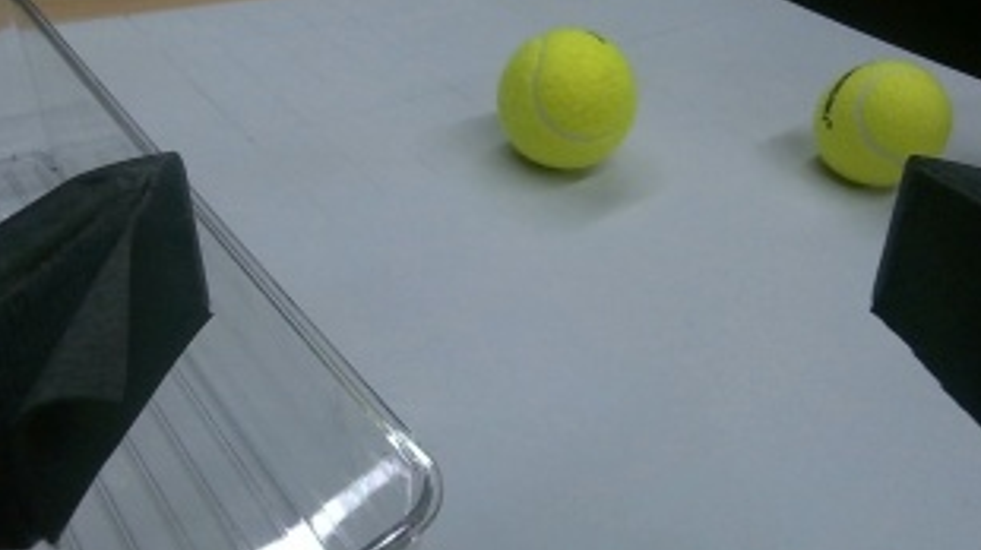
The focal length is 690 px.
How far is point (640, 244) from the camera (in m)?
0.30
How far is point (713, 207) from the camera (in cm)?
33.9
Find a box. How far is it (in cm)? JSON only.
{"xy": [264, 497], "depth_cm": 18.5}
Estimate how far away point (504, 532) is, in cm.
18.9
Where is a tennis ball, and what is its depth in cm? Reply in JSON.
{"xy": [568, 83], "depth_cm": 30.1}
